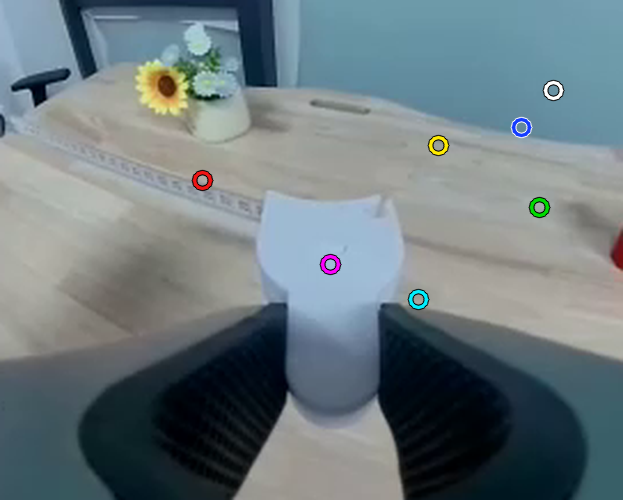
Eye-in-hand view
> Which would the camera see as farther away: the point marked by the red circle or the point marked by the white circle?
point marked by the white circle
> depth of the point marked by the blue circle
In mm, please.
845
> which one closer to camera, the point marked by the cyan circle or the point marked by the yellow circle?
point marked by the cyan circle
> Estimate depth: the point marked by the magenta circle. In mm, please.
127
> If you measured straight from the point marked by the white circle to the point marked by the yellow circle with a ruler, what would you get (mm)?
536
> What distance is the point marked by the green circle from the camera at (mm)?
428
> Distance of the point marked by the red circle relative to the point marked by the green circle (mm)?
487
